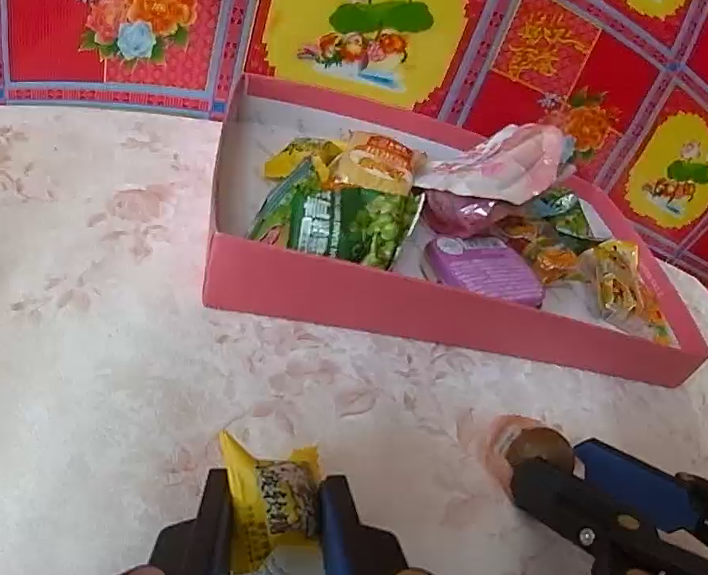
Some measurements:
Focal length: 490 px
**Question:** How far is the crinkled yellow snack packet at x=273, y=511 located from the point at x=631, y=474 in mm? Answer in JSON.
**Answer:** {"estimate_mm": 130}

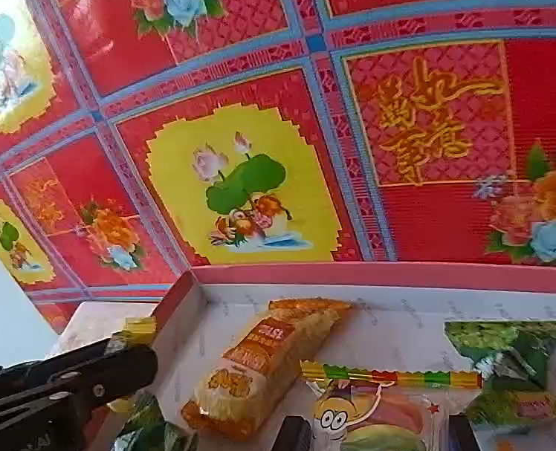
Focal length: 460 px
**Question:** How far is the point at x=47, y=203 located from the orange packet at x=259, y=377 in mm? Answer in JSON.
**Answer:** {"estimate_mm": 233}

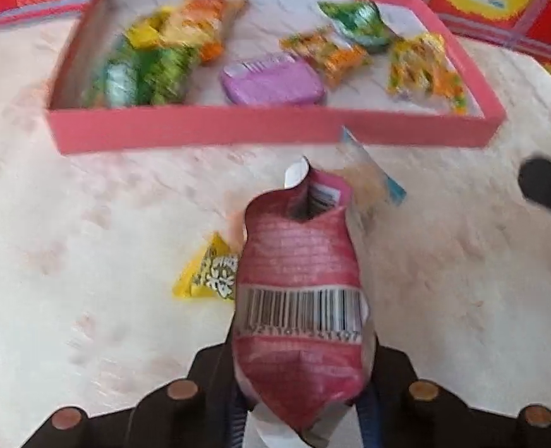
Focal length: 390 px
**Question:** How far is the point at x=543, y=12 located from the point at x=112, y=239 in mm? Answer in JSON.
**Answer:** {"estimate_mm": 506}

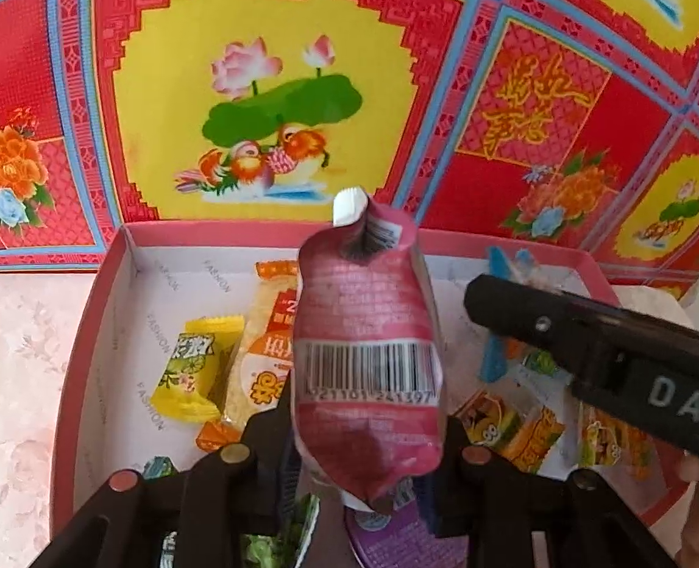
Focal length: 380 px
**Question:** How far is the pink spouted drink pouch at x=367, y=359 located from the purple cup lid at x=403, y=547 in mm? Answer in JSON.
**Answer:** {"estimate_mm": 92}

